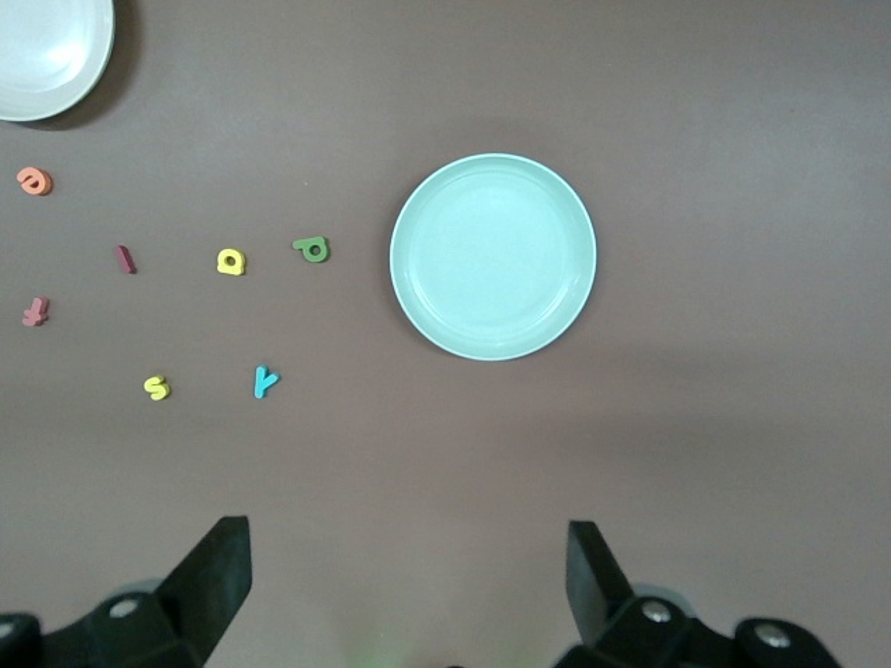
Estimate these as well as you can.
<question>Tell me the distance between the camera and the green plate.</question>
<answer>54.0 centimeters.</answer>
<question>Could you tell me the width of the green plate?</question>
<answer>20.0 centimeters.</answer>
